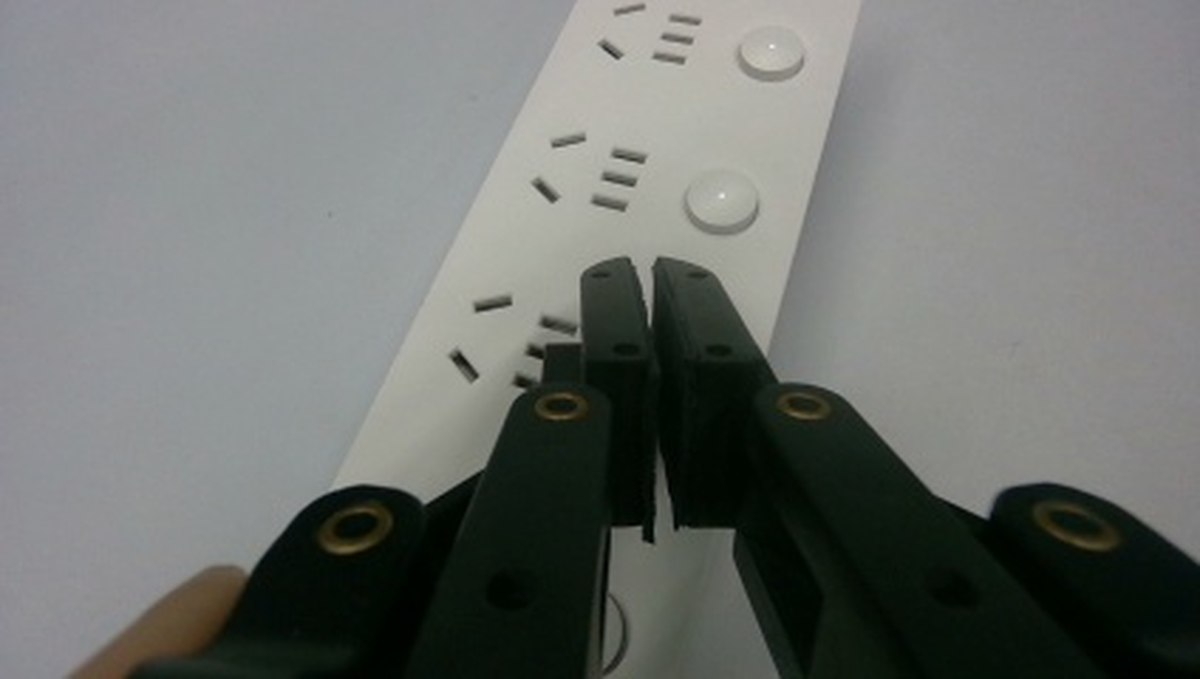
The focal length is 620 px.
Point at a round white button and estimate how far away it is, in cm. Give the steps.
Pixel: (723, 193)
Edge pixels: (686, 202), (757, 202)
Size in pixels = 757 - 686 = 71 px
Actual size ≈ 1.4 cm
Distance = focal length * actual size / size in pixels = 620 * 1.4 / 71 = 12.2 cm
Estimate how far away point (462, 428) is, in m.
0.113
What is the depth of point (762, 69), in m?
0.136
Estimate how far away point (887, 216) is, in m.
0.155
